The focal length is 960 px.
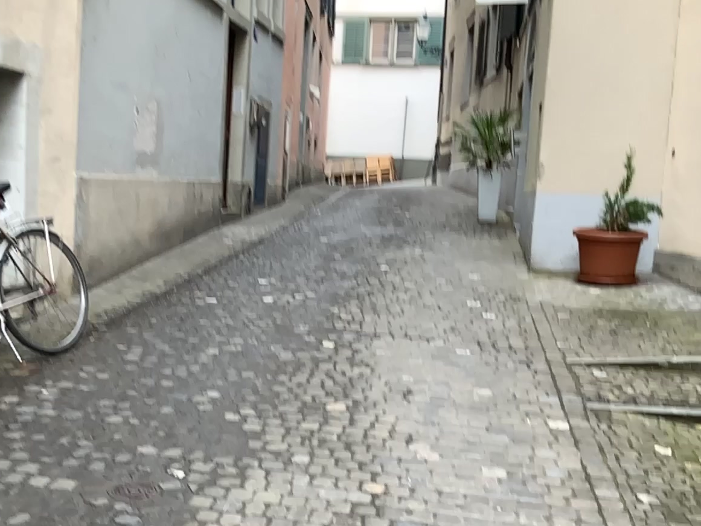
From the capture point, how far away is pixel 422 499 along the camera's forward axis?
3.50 m

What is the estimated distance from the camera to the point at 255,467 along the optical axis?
12.1 ft

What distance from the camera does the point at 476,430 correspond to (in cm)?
432

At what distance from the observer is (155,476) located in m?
3.54

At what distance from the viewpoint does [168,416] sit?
4231mm

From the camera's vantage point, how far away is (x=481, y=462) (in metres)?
3.92

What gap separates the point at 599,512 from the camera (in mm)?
3516

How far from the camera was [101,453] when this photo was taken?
3.72 meters

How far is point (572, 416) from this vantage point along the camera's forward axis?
182 inches
